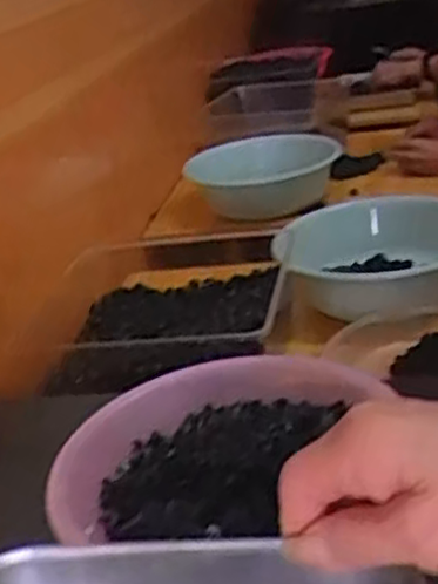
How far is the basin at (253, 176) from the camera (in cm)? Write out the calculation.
Endpoints: (183, 178), (342, 146)
True size: about 33.2 cm
Apparent size = sqrt((342 - 183)^2 + (178 - 146)^2) = 162 px
Focal length: about 850 px
Depth = focal length * true size / apparent size = 850 * 33.2 / 162 = 174.2 cm
